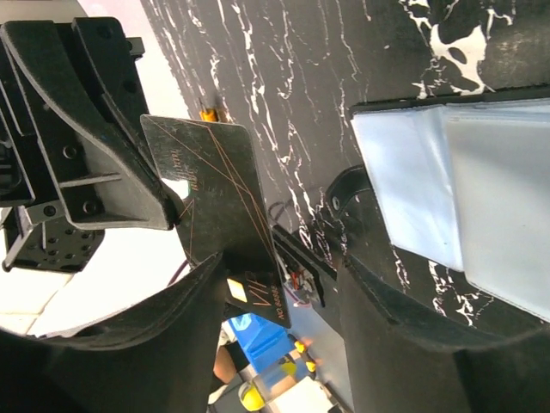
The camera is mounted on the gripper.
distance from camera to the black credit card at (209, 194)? approximately 5.4 inches
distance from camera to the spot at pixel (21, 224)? approximately 11.7 inches
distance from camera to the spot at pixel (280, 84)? approximately 12.5 inches
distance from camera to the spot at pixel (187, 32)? approximately 18.7 inches
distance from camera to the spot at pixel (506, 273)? approximately 6.7 inches
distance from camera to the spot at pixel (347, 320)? approximately 4.7 inches
